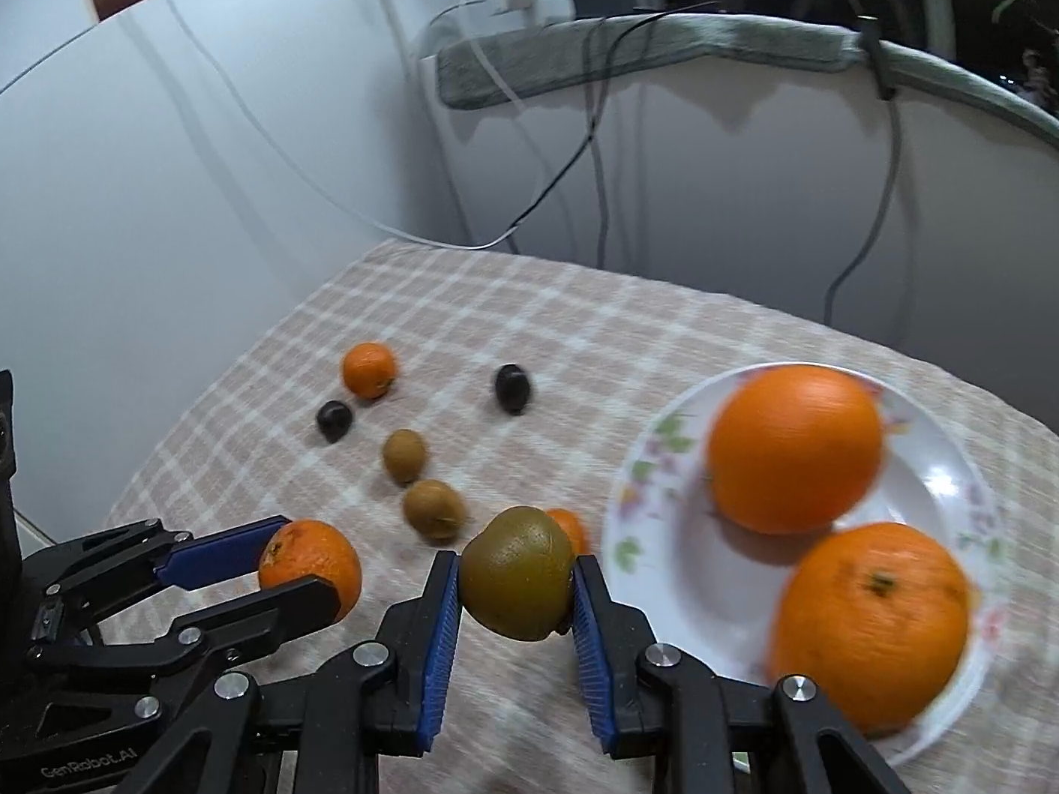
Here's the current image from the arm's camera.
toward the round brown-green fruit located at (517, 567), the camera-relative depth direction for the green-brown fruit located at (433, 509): closer
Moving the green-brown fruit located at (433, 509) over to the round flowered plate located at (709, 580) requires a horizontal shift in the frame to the right.
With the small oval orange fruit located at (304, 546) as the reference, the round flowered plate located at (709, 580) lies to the right in the picture.
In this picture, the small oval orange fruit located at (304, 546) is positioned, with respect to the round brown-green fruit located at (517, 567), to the left.
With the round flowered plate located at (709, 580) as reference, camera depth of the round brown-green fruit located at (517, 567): closer.
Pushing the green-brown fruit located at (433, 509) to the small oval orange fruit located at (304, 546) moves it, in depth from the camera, closer
